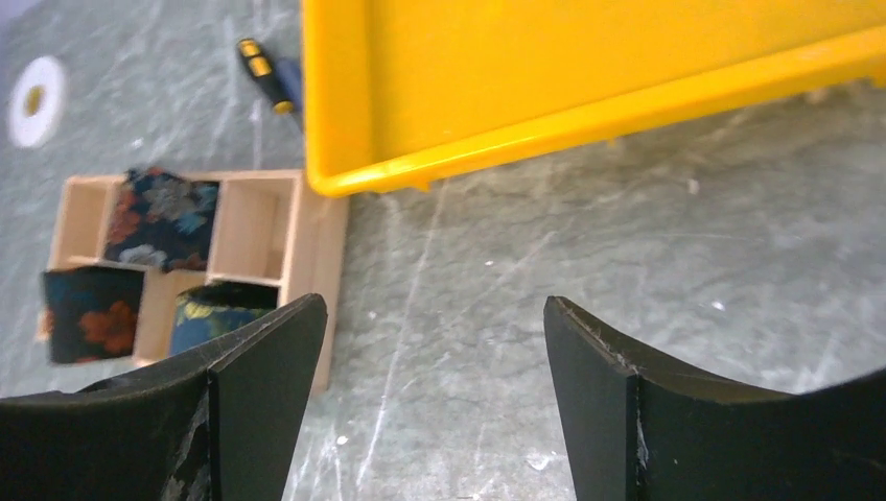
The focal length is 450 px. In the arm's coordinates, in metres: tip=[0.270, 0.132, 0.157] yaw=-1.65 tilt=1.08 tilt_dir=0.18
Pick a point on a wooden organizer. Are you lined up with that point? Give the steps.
Wooden organizer: pixel (259, 219)
Going straight down, the gripper lands at: (547, 311)
Gap right in the picture ≈ -0.230 m
Gap up in the picture ≈ 0.076 m
Picture right, in the arm's axes = (cos(yaw), sin(yaw)) = (cos(-1.65), sin(-1.65)) = (-0.079, -0.997)
Picture up, in the arm's axes = (-sin(yaw), cos(yaw)) = (0.997, -0.079)
Move = gap right × picture right + gap up × picture up = -0.230 × (-0.079, -0.997) + 0.076 × (0.997, -0.079) = (0.094, 0.223) m
New position = tip + move = (0.270, 0.132) + (0.094, 0.223) = (0.364, 0.355) m
Distance to move = √(0.094² + 0.223²) = 0.242 m
Lined up (within 0.02 m)? 0.242 ≥ 0.02, so no
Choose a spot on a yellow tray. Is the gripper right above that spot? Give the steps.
Yellow tray: pixel (460, 86)
Going straight down, the gripper lands at: (547, 311)
Gap right in the picture ≈ -0.056 m
Gap up in the picture ≈ 0.161 m
Picture right, in the arm's axes = (cos(yaw), sin(yaw)) = (cos(-1.65), sin(-1.65)) = (-0.079, -0.997)
Picture up, in the arm's axes = (-sin(yaw), cos(yaw)) = (0.997, -0.079)
Move = gap right × picture right + gap up × picture up = -0.056 × (-0.079, -0.997) + 0.161 × (0.997, -0.079) = (0.165, 0.043) m
New position = tip + move = (0.270, 0.132) + (0.165, 0.043) = (0.435, 0.175) m
Distance to move = √(0.165² + 0.043²) = 0.171 m
Lined up (within 0.02 m)? 0.171 ≥ 0.02, so no
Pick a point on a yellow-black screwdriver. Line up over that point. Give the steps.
Yellow-black screwdriver: pixel (253, 54)
Going straight down, the gripper lands at: (547, 311)
Gap right in the picture ≈ -0.244 m
Gap up in the picture ≈ 0.224 m
Picture right, in the arm's axes = (cos(yaw), sin(yaw)) = (cos(-1.65), sin(-1.65)) = (-0.079, -0.997)
Picture up, in the arm's axes = (-sin(yaw), cos(yaw)) = (0.997, -0.079)
Move = gap right × picture right + gap up × picture up = -0.244 × (-0.079, -0.997) + 0.224 × (0.997, -0.079) = (0.243, 0.226) m
New position = tip + move = (0.270, 0.132) + (0.243, 0.226) = (0.513, 0.358) m
Distance to move = √(0.243² + 0.226²) = 0.332 m
Lined up before the move (within 0.02 m)? 0.332 ≥ 0.02, so no
